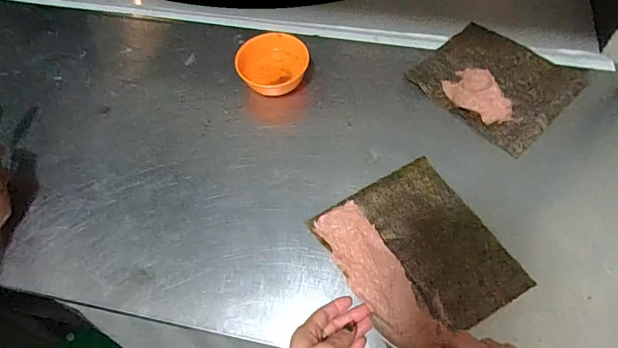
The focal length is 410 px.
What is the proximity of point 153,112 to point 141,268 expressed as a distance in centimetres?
25.2

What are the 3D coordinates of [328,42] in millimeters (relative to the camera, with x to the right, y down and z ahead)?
(32, -219, 689)

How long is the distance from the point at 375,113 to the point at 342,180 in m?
0.123

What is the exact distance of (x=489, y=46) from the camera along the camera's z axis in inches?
25.86

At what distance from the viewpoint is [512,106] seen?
1.953 ft

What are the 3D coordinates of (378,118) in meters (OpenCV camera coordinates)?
(0.100, -0.080, 0.594)

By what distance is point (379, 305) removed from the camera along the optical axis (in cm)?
45.2

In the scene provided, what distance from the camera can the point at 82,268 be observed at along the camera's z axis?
494mm

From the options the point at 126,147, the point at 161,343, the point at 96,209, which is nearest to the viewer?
the point at 96,209

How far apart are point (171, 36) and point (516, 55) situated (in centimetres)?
56.4

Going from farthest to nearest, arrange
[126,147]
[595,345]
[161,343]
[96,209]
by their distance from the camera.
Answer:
1. [161,343]
2. [126,147]
3. [96,209]
4. [595,345]

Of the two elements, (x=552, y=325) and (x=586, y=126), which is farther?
(x=586, y=126)

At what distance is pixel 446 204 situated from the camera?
525mm

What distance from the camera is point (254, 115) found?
2.005 ft

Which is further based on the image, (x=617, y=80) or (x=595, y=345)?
(x=617, y=80)

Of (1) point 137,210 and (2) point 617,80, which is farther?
(2) point 617,80

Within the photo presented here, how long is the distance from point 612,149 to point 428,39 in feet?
1.007

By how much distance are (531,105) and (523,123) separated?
0.119ft

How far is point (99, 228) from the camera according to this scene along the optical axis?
0.526 m

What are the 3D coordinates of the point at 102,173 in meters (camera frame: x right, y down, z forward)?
(-0.286, -0.001, 0.572)

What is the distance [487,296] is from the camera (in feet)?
1.516

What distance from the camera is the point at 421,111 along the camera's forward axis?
1.962 feet

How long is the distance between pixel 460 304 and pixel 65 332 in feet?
3.170
